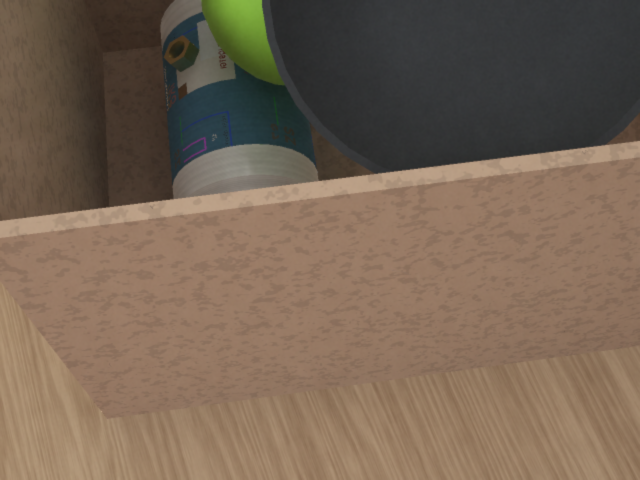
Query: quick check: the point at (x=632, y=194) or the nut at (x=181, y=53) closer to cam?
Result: The point at (x=632, y=194).
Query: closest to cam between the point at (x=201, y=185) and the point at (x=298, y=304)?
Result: The point at (x=298, y=304).
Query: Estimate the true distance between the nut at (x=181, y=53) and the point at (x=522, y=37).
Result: ~0.150 m.
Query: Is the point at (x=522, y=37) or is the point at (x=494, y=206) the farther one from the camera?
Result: The point at (x=522, y=37).
